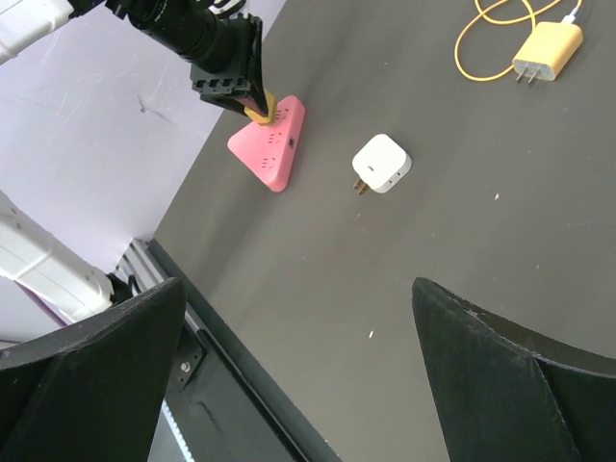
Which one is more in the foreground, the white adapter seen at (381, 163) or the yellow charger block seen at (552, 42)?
the yellow charger block

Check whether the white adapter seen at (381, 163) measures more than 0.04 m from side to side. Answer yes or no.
yes

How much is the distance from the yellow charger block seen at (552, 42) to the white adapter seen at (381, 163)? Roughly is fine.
8 in

